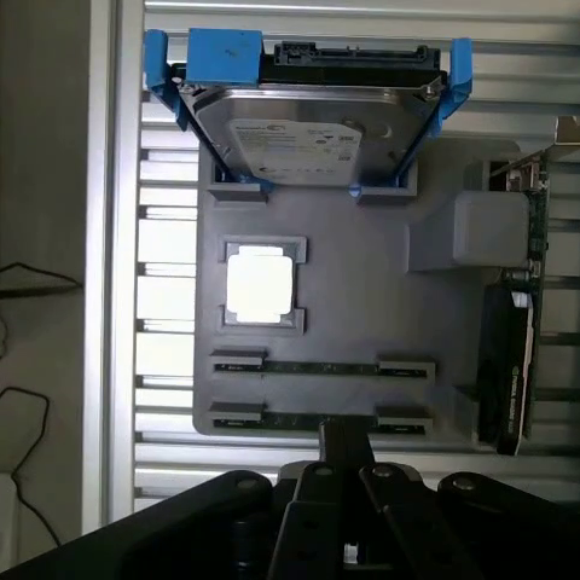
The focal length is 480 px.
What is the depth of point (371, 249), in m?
0.320
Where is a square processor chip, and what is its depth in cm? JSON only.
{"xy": [261, 285], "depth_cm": 30.8}
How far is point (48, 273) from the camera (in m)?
1.156
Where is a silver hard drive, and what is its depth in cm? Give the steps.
Pixel: (319, 132)
Edge pixels: (166, 106), (449, 116)
Size in the image = √((449 - 166)² + (116 - 106)²) = 283 px
Actual size ≈ 11.3 cm
Distance from the camera = focal length × actual size / size in the image = 480 × 11.3 / 283 = 19.2 cm
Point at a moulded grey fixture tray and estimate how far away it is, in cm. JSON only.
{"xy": [344, 303], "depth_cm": 32.1}
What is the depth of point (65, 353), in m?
1.180
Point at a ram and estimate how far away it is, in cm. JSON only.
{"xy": [303, 422], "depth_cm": 32.3}
